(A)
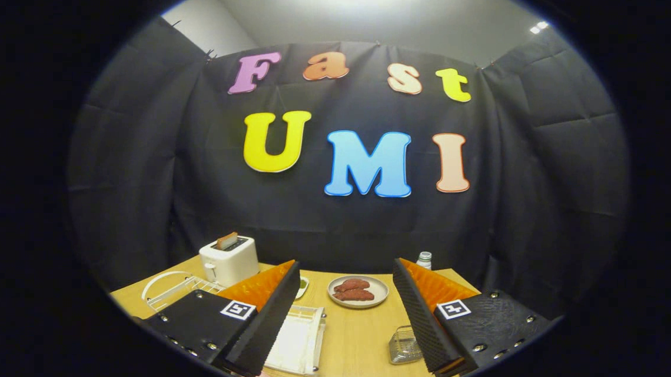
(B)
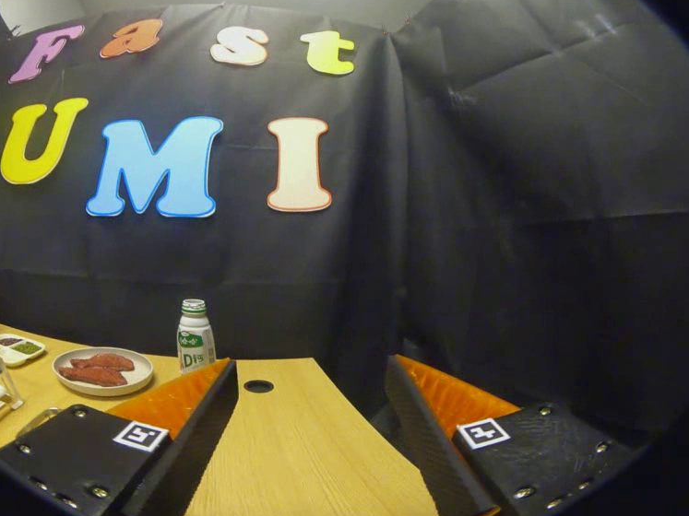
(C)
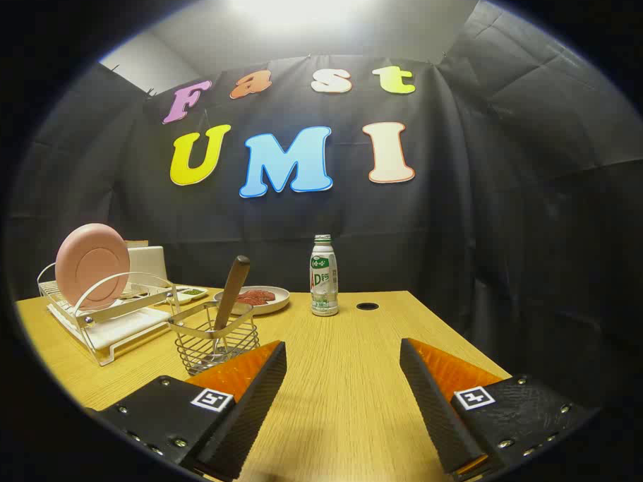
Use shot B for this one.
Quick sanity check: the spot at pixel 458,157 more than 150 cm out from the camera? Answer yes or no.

no

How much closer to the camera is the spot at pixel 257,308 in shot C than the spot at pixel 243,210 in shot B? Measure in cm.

21.7 cm

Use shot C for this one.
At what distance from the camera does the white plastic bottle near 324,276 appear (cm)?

48.4 cm

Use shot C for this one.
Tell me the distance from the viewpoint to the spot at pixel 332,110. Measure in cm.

80.5 cm

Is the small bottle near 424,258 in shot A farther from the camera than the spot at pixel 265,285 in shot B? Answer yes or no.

no

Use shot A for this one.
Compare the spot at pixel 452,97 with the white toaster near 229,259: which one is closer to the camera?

the white toaster near 229,259

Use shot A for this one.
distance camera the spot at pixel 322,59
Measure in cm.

79.6 cm

